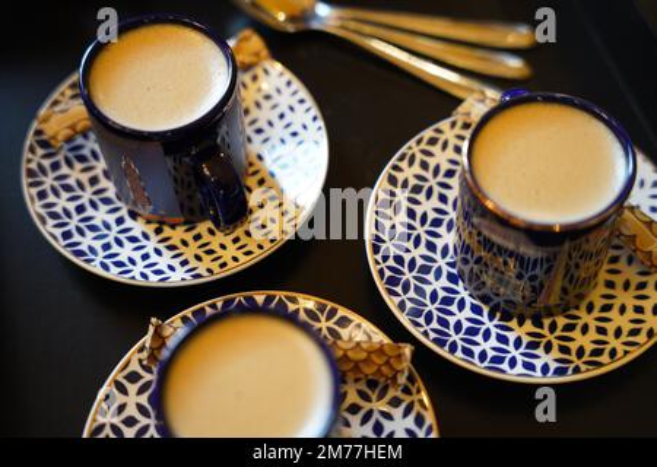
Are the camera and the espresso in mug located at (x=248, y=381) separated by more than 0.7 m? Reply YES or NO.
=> NO
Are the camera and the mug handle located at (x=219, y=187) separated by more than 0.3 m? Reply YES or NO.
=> YES
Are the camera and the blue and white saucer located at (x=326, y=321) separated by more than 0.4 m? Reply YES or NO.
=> YES
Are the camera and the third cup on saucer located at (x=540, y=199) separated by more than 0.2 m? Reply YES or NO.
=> YES
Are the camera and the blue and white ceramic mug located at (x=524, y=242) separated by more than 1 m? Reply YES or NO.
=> NO
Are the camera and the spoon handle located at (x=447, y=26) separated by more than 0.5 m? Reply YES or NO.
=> YES
